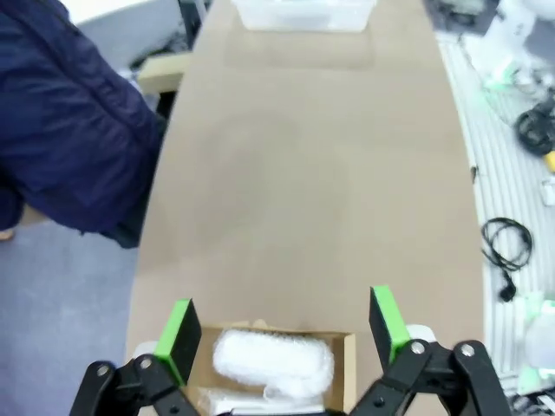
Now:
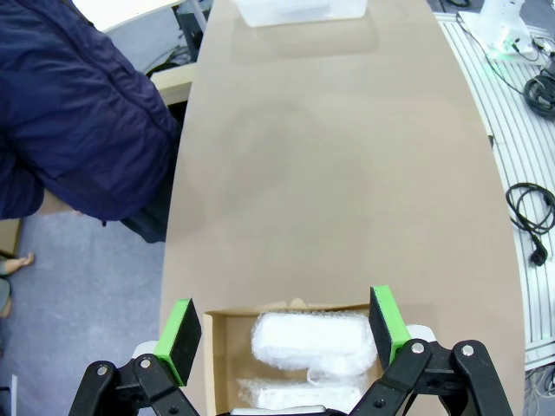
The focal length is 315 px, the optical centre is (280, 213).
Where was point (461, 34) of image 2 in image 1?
[460, 58]
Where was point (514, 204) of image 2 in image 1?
[489, 239]
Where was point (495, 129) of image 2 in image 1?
[480, 161]
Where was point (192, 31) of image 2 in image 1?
[192, 20]
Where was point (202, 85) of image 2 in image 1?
[192, 84]
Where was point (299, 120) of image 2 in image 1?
[283, 134]
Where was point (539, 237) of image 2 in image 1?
[510, 273]
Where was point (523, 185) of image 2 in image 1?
[500, 220]
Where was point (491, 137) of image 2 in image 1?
[474, 168]
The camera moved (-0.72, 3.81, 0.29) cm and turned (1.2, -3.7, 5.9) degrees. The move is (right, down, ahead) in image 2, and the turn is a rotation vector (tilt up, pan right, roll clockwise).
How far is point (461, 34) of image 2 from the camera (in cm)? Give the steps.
In image 1: (460, 58)
Lens distortion: too large to triangulate
Estimated depth ≈ 76.0 cm
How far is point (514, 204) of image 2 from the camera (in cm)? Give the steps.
In image 1: (489, 239)
Lens distortion: too large to triangulate
Estimated depth ≈ 56.5 cm
